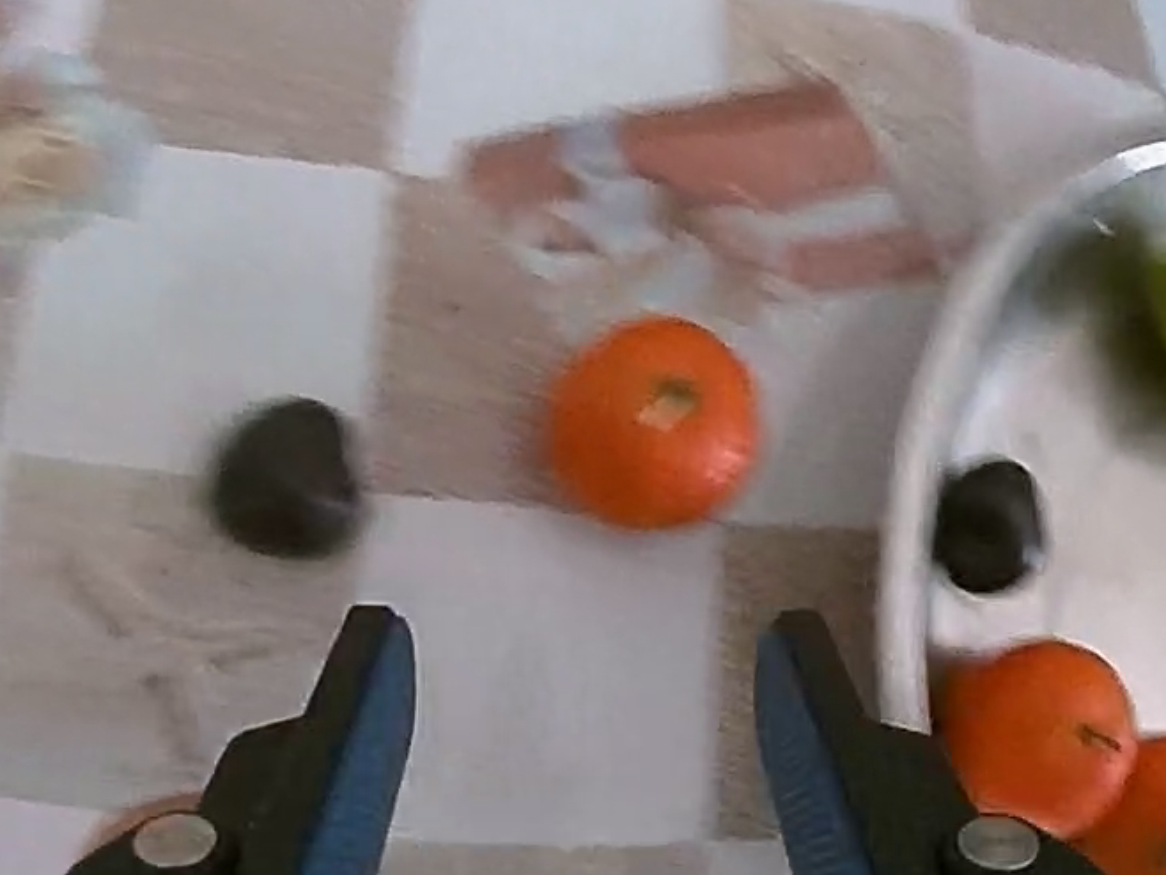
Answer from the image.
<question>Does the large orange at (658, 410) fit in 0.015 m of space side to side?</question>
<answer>no</answer>
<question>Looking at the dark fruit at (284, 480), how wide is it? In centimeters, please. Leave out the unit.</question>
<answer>2.4</answer>
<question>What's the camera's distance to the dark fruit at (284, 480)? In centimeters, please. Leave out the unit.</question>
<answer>16.9</answer>
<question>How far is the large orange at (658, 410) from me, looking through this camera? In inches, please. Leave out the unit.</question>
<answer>6.9</answer>
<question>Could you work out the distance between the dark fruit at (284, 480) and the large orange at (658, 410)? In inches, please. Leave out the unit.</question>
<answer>2.4</answer>
